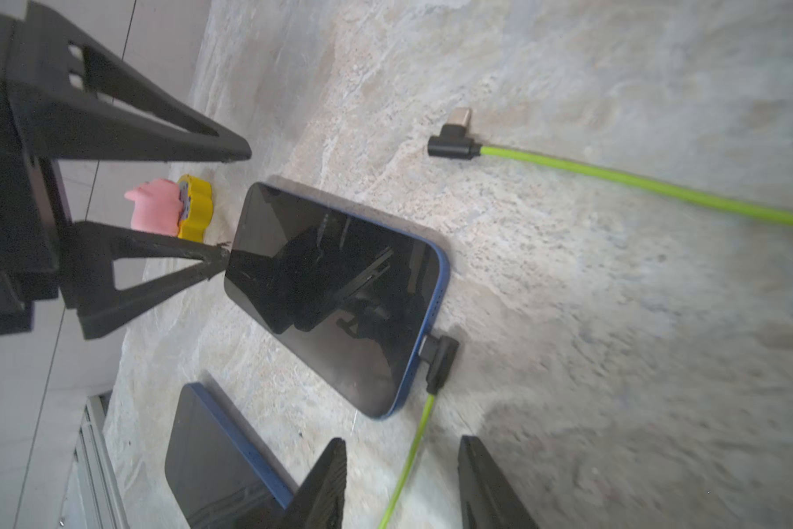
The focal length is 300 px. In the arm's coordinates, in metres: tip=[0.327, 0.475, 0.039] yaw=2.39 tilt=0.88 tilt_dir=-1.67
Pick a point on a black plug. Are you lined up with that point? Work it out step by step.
Black plug: at (451, 144)
Where the gripper would land if lowered straight down: (417, 452)
Gap right in the picture ~ 0.012 m
Gap up in the picture ~ 0.100 m
Picture right, in the arm's axes = (cos(yaw), sin(yaw)) = (cos(2.39), sin(2.39)) = (-0.731, 0.683)
Picture up, in the arm's axes = (-sin(yaw), cos(yaw)) = (-0.683, -0.731)
Move = gap right * picture right + gap up * picture up = 0.012 * (-0.731, 0.683) + 0.100 * (-0.683, -0.731) = (-0.077, -0.065) m
Goal = tip + move = (0.327, 0.475) + (-0.077, -0.065) = (0.250, 0.410) m
Distance to move = sqrt((-0.077)**2 + (-0.065)**2) = 0.101 m
Lined up (within 0.02 m)? 0.101 >= 0.02, so no
